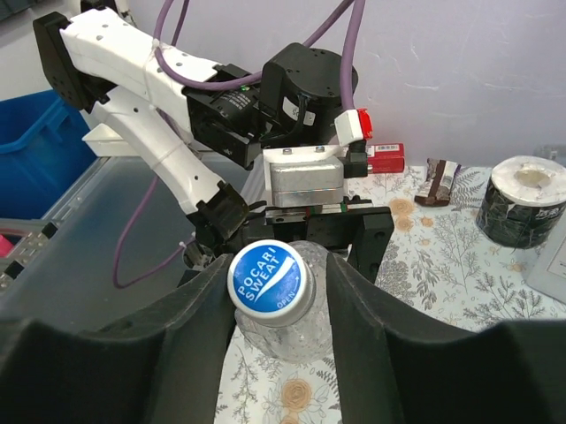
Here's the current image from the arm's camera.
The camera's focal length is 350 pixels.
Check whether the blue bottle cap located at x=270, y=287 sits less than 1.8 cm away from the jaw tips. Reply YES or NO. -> NO.
